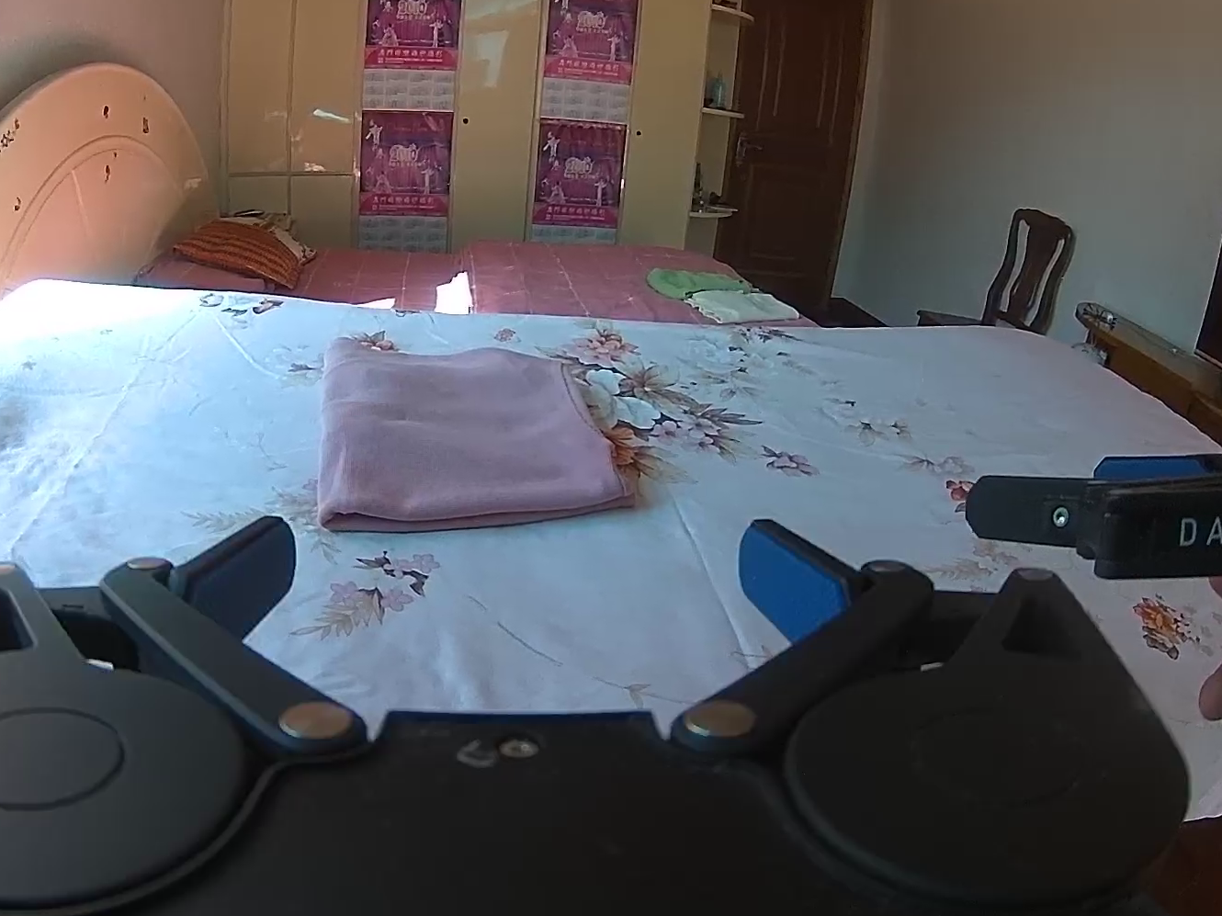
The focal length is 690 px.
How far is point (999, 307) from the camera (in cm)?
248.8
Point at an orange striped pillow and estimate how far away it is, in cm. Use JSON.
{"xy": [243, 246], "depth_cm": 199.0}
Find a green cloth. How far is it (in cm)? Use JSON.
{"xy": [673, 284], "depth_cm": 204.8}
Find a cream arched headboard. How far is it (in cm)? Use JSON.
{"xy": [85, 176], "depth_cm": 138.9}
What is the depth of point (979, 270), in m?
2.64
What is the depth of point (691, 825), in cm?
4.8
